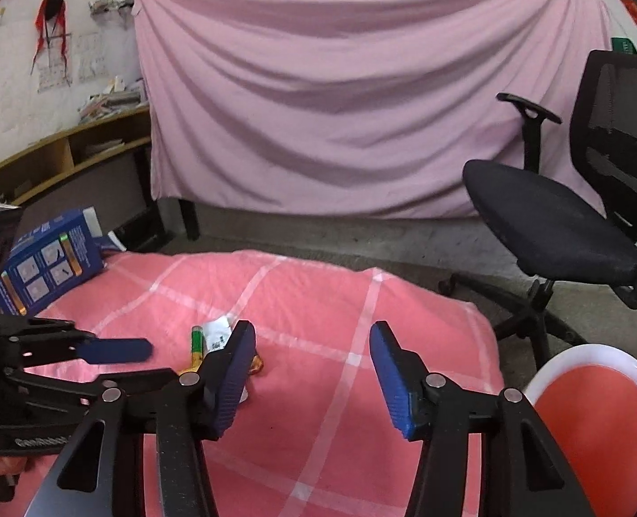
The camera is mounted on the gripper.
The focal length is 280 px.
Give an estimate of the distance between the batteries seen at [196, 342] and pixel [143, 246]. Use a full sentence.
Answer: A straight line from the batteries seen at [196, 342] to pixel [143, 246] would be 139.3 centimetres long.
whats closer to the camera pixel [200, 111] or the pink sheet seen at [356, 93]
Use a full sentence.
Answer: Between pixel [200, 111] and the pink sheet seen at [356, 93], the one more in the foreground is the pink sheet seen at [356, 93].
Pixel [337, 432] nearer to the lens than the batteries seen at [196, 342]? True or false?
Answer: True.
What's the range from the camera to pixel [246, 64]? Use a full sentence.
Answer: Pixel [246, 64] has a depth from the camera of 75.5 centimetres.
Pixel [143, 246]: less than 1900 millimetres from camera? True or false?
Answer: True.
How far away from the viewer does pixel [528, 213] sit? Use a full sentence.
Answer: In this image, the depth of pixel [528, 213] is roughly 36.7 centimetres.
